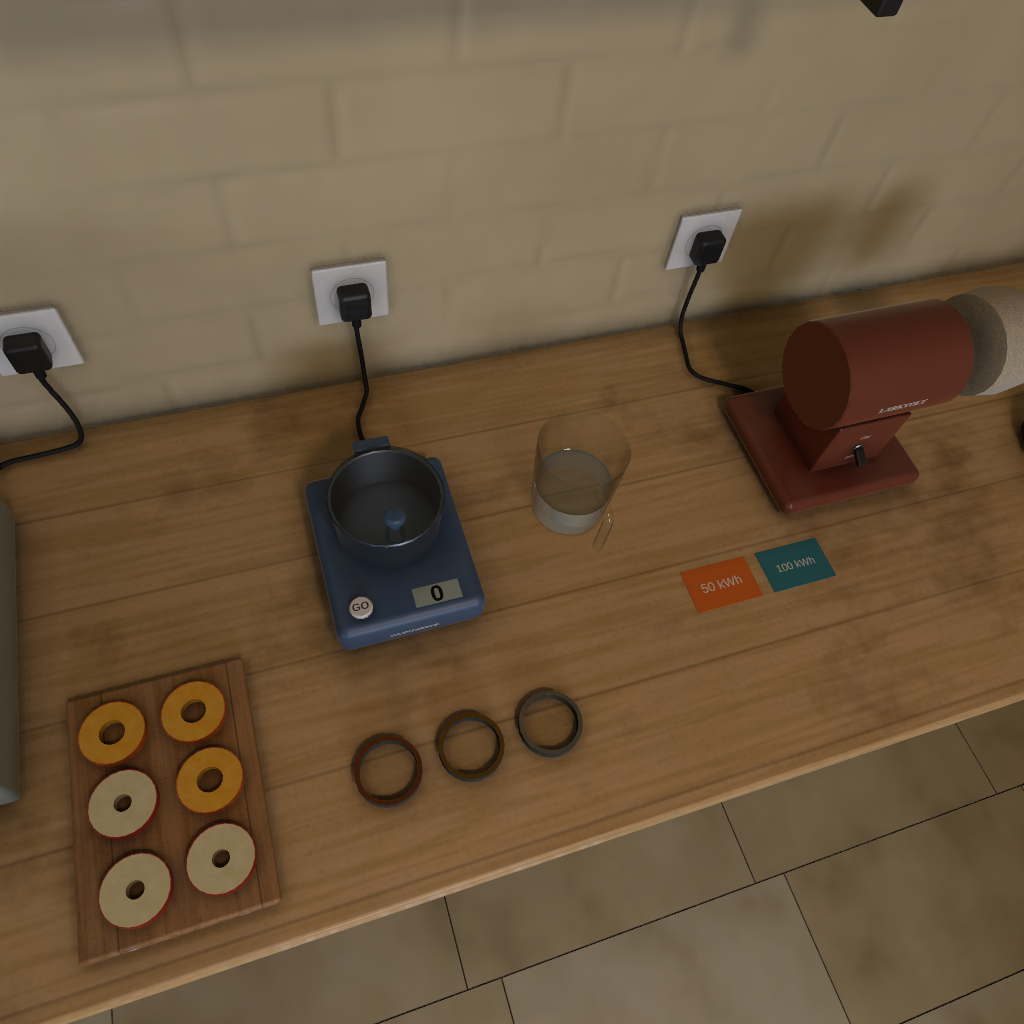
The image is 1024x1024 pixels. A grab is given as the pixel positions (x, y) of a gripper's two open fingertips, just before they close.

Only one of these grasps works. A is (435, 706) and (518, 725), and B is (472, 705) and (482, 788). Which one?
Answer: B

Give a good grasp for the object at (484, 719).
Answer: [[428, 738], [513, 755]]

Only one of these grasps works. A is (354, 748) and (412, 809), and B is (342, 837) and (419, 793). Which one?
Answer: A

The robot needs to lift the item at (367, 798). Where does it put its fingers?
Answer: [[358, 803], [415, 738]]

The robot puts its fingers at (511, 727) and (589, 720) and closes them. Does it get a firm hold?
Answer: Yes

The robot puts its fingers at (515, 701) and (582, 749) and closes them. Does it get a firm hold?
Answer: Yes

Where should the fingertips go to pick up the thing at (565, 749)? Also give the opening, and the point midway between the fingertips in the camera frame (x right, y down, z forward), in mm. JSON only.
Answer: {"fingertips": [[510, 704], [588, 745]], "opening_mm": 90, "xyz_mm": [39, 221, 831]}

